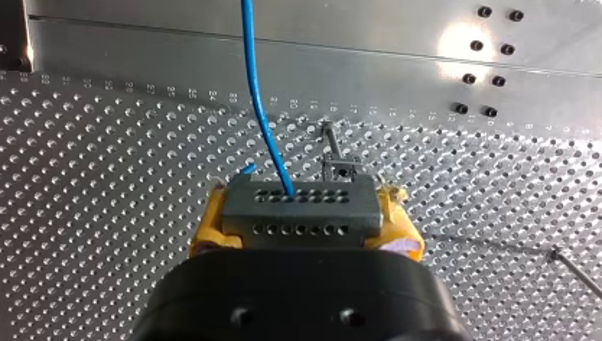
Say whether the spot at pixel <550, 54> sits closer to the lens than the spot at pixel <54, 279> does.
Yes.
i need the depth for the spot at pixel <441, 198>
[mm] No need to be exact.
477
When you look at this photo, can you tell me which of the two, the spot at pixel <490, 320> or the spot at pixel <494, 158>, is positioned farther away from the camera that took it?
spot at pixel <490, 320>
What is the Euclidean distance between the spot at pixel <490, 320> and the spot at pixel <494, 158> (mm)? No need to be exact.
213
